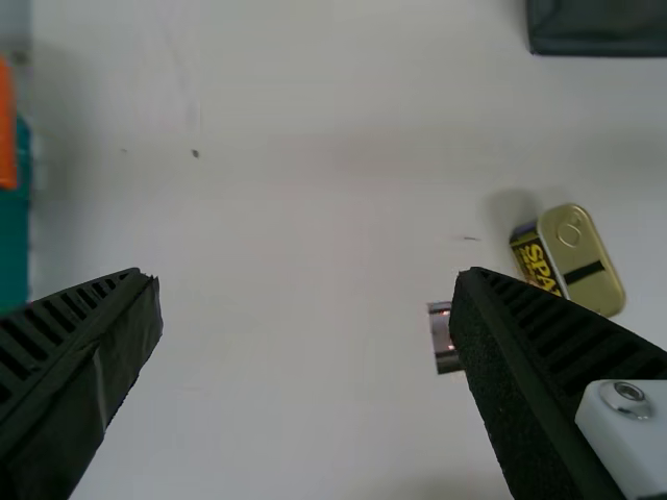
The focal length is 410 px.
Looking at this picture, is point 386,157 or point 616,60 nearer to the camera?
point 386,157

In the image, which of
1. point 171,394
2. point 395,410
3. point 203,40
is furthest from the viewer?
point 203,40

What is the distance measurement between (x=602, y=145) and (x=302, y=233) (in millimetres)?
333

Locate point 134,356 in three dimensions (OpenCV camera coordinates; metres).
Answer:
(-0.049, 0.028, 0.099)

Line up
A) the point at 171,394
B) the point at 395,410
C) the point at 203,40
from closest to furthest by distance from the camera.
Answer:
1. the point at 171,394
2. the point at 395,410
3. the point at 203,40

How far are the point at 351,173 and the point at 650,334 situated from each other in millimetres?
326

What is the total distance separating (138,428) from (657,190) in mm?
538

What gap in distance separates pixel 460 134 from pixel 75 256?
0.358m

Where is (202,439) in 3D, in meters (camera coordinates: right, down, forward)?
(-0.099, 0.148, 0.305)

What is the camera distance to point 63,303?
9.2cm

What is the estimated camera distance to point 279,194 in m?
0.356

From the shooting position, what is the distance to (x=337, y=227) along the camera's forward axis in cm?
35.8

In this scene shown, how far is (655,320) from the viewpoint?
0.391m

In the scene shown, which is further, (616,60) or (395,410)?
(616,60)

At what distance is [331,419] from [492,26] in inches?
16.86

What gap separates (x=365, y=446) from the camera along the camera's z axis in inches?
12.72

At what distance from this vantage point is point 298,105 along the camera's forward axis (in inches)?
14.86

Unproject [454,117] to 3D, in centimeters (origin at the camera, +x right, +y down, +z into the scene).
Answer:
(12.1, -12.6, 40.3)

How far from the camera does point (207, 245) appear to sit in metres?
0.337

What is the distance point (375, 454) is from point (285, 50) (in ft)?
1.210

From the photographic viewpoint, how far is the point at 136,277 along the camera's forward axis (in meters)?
0.106

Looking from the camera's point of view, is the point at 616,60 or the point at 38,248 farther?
the point at 616,60

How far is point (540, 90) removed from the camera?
428 millimetres
